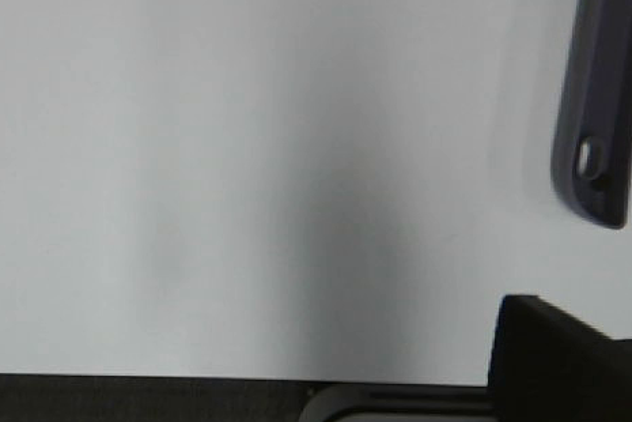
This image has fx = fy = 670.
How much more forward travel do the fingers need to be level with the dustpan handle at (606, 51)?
about 23.0 cm
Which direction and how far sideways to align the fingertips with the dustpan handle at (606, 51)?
right by 19.4 cm
